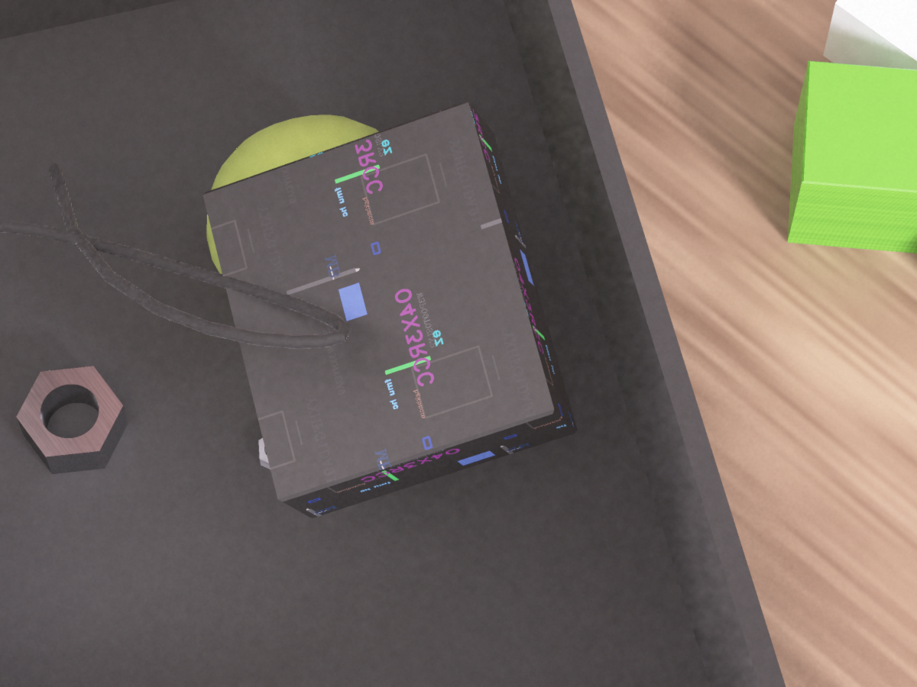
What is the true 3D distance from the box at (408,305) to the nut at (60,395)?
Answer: ~12.7 centimetres
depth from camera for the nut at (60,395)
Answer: ~80.2 centimetres
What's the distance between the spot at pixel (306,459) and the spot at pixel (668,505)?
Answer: ~11.0 centimetres
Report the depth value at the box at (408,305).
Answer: ~72.5 centimetres
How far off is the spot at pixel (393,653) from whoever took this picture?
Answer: ~78.0 centimetres
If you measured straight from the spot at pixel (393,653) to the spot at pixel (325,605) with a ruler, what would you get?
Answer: ~2.3 centimetres
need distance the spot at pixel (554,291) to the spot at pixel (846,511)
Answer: ~10.4 centimetres
